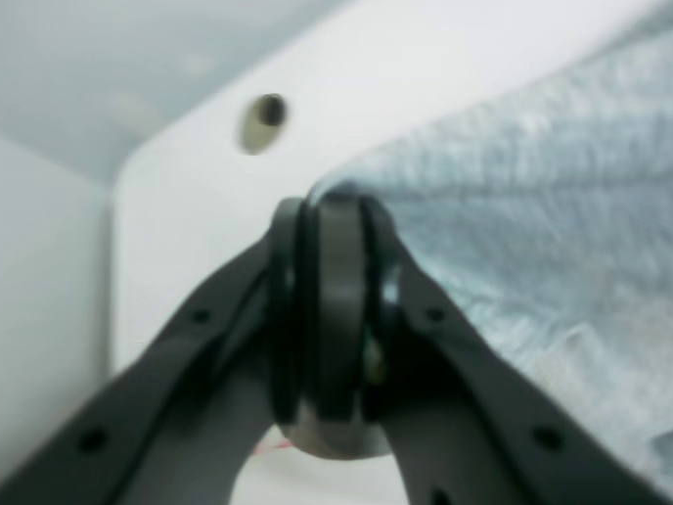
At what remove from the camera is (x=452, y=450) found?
0.074m

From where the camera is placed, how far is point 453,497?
0.074 metres

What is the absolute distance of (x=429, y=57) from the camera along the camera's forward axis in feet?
1.451

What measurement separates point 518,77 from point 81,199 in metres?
0.589

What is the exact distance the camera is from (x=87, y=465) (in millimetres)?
58

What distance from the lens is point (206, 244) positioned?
1.774ft

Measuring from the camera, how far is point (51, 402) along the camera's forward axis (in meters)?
0.601

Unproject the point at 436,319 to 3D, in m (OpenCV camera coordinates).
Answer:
(0.016, 0.011, 0.087)

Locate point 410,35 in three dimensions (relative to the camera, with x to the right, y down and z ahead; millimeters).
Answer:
(63, -187, 463)

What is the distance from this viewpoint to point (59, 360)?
0.626 metres

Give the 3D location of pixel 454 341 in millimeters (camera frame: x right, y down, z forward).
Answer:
(17, 13, 79)

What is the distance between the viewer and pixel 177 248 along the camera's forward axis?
0.572m

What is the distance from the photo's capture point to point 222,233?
53.0 centimetres
